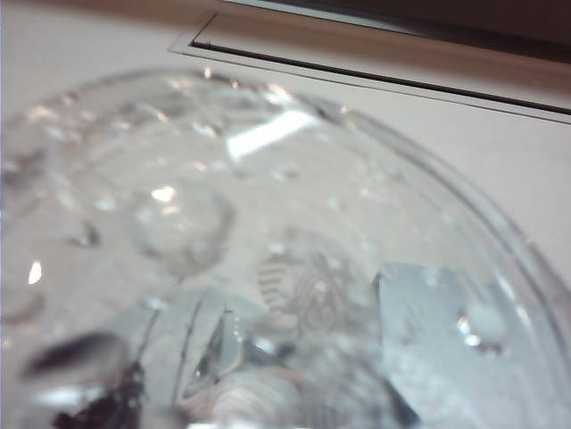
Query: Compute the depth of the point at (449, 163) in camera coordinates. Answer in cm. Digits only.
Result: 26.8
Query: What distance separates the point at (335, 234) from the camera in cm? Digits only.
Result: 20.4
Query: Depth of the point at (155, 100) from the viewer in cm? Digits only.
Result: 28.0
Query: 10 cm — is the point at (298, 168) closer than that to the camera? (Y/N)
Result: N.
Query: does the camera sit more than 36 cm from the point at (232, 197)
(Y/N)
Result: N.
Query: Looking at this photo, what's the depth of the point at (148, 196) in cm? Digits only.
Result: 21.1
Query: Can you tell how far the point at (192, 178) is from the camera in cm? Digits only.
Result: 22.5
